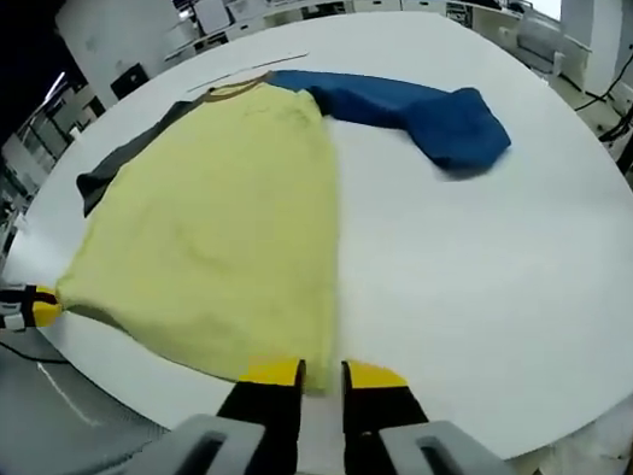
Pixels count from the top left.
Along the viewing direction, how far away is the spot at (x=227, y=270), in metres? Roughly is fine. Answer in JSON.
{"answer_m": 0.16}
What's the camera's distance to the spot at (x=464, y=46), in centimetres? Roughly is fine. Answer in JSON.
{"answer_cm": 34}
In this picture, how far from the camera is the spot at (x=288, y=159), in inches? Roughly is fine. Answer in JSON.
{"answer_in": 8}
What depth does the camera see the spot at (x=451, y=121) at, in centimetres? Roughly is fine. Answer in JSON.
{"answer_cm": 19}
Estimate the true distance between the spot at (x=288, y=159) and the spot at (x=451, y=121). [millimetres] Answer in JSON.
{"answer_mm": 154}
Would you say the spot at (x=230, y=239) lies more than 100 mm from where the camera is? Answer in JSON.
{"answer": true}
